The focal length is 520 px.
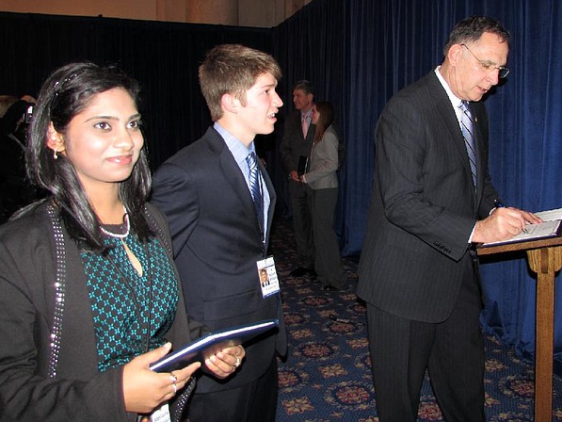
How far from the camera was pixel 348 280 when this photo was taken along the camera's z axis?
5475 mm

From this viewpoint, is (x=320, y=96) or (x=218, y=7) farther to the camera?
(x=218, y=7)

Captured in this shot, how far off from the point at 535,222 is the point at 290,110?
7164mm

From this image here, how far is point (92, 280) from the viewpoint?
114 cm

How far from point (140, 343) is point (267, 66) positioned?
102cm

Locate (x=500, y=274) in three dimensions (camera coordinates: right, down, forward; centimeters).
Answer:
(165, 48, 393)

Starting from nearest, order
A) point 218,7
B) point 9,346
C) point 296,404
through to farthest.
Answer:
point 9,346
point 296,404
point 218,7

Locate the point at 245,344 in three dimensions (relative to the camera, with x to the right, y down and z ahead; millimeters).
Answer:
(-118, 439, 1730)

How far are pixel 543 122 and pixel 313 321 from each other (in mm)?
2289

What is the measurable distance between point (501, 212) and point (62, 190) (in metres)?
1.42

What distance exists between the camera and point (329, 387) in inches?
127

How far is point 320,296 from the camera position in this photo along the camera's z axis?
4.98 metres

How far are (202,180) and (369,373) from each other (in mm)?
2261

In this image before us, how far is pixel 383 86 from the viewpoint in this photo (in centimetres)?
574

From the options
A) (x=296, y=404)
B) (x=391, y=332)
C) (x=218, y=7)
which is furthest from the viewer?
(x=218, y=7)

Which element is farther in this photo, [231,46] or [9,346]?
[231,46]

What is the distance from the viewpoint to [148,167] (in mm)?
1437

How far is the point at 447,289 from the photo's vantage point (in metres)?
2.07

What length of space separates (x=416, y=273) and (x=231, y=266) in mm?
783

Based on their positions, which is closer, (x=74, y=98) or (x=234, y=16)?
(x=74, y=98)

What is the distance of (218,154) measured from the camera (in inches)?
68.1

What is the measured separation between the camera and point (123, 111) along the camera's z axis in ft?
4.07

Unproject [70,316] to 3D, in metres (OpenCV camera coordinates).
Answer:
(-0.44, 0.22, 1.09)
